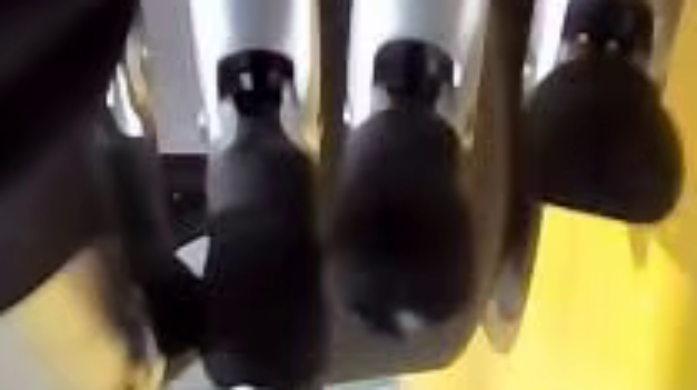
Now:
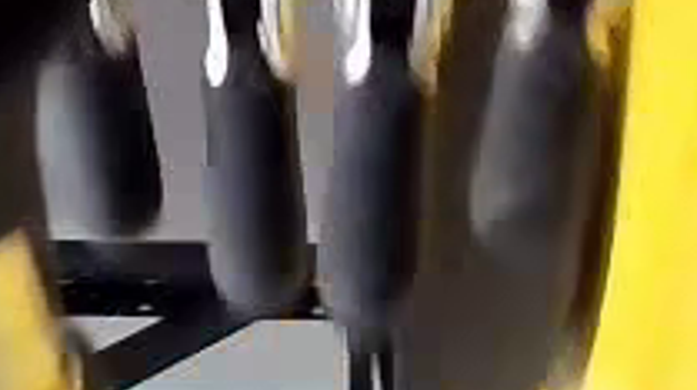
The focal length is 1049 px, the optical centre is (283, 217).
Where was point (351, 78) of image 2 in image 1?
moved
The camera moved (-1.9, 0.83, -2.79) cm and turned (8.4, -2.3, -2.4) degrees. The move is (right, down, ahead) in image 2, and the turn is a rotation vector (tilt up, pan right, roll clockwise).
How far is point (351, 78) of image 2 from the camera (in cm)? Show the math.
Match in image 1: it moved, so can't triangulate
Estimated depth ≈ 12.3 cm
